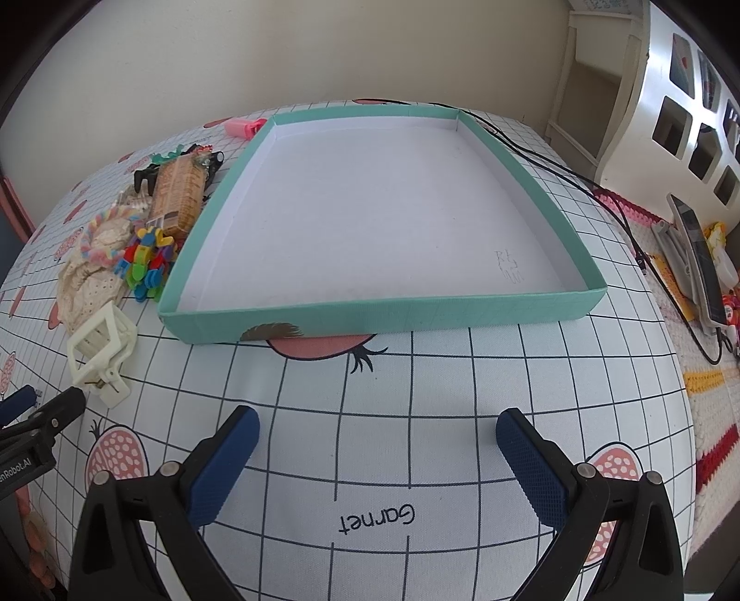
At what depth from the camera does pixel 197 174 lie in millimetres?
175

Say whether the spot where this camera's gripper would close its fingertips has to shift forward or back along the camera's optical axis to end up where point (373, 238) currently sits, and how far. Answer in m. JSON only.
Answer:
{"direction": "forward", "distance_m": 0.039}

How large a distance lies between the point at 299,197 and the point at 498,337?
6.68 inches

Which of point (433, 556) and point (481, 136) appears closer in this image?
point (433, 556)

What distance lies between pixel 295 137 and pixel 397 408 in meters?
0.319

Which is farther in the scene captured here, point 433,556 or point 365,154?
point 365,154

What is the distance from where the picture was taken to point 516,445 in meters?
0.088

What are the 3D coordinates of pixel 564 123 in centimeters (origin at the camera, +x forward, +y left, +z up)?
(35.7, -37.3, 40.0)

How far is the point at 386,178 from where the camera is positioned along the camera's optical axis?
20.7cm

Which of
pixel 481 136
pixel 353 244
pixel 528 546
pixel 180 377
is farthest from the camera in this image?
pixel 481 136

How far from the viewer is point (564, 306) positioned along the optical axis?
0.120 m

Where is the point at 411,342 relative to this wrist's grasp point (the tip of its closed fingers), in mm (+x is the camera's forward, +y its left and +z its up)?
(5, -16, 29)

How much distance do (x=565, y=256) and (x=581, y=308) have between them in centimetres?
4.1

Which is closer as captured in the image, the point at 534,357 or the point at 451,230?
the point at 534,357

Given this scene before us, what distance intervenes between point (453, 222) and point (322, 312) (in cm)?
11.7

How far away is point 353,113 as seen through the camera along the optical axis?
0.267 meters

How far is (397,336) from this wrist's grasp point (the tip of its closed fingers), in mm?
34

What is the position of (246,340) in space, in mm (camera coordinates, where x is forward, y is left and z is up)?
(132, 64, -7)

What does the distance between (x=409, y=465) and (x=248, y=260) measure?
146 millimetres

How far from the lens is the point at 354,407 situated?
0.118 m

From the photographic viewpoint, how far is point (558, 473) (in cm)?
6.1

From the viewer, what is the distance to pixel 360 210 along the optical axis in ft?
0.604

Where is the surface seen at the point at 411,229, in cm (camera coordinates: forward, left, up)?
(17.3, -2.4, 6.2)

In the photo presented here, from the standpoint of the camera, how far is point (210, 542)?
81 millimetres

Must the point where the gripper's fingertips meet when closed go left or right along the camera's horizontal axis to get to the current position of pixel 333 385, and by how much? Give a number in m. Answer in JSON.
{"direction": "left", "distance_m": 0.019}

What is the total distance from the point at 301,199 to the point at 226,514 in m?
0.205

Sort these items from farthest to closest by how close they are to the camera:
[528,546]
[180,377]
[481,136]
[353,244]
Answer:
1. [481,136]
2. [353,244]
3. [180,377]
4. [528,546]
